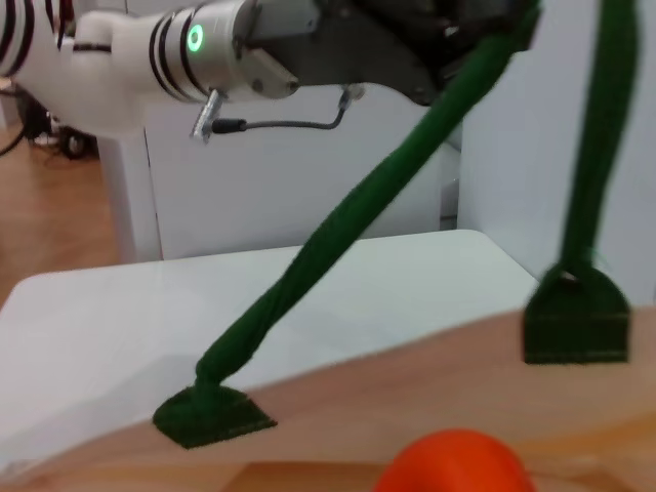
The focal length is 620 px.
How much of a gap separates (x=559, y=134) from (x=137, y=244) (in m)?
0.477

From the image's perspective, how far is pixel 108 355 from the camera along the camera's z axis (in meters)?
0.526

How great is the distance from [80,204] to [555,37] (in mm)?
2068

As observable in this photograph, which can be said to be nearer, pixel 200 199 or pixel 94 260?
pixel 200 199

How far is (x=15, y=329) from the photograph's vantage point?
0.570 meters

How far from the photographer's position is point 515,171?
681 millimetres

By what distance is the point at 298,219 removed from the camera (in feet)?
2.499

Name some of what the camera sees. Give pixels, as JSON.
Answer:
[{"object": "cream cloth", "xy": [410, 384]}]

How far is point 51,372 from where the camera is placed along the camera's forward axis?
19.93 inches

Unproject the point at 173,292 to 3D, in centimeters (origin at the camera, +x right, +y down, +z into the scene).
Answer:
(-16.2, 4.6, 62.6)

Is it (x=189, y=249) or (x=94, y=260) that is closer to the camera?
(x=189, y=249)

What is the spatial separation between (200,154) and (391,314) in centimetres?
29.3

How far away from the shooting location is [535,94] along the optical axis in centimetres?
62.8

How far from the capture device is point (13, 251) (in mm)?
1927

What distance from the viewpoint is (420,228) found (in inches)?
31.93

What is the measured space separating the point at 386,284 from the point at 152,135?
304mm

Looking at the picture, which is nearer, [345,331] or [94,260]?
[345,331]

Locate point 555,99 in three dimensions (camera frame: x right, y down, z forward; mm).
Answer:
(211, -141, 599)
